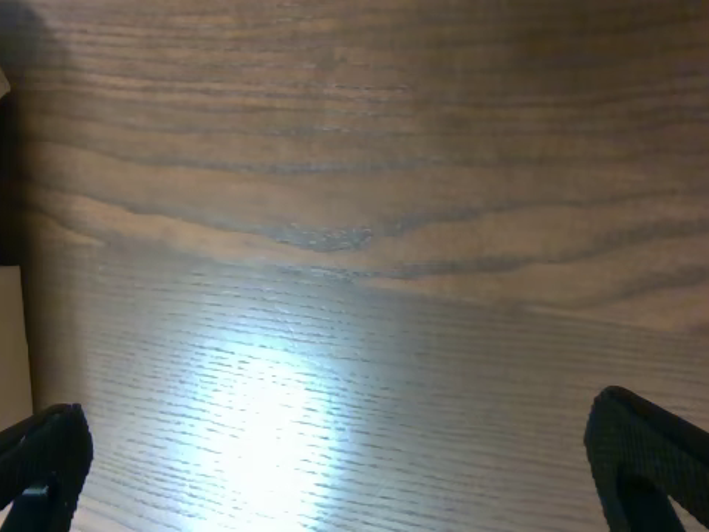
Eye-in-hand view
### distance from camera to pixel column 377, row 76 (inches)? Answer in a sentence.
The camera sees pixel column 377, row 76 at a depth of 8.6 in.

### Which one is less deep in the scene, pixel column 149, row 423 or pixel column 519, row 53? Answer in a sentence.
Of the two, pixel column 149, row 423 and pixel column 519, row 53, the one nearest the camera is pixel column 519, row 53.

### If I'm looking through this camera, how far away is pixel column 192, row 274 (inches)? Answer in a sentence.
Relative to the camera, pixel column 192, row 274 sits at a depth of 9.7 in.

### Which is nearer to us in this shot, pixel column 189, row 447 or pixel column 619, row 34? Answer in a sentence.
Between pixel column 619, row 34 and pixel column 189, row 447, the nearer to the camera turns out to be pixel column 619, row 34.

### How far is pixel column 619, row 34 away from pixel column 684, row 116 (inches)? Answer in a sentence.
Between pixel column 619, row 34 and pixel column 684, row 116, the distance is 1.7 in.

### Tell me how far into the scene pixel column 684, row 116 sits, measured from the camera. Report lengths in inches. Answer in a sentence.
The z-distance from the camera to pixel column 684, row 116 is 8.0 in.

